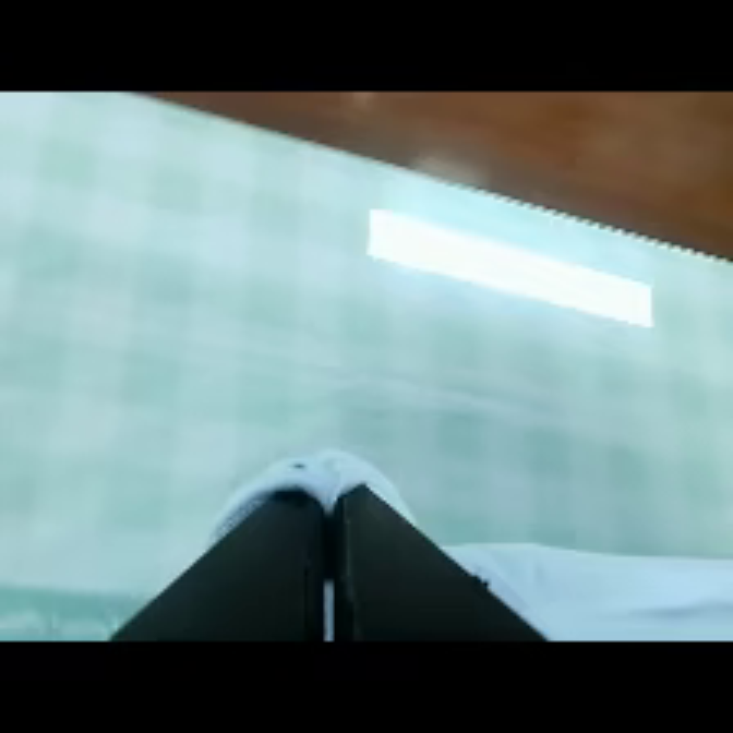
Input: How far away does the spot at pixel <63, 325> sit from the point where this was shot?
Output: 50.9 centimetres
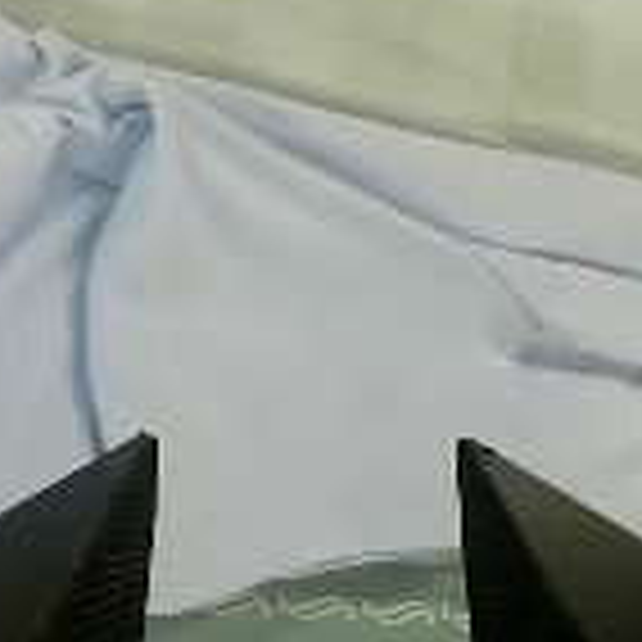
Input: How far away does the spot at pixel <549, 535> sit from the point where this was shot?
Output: 9.4 centimetres
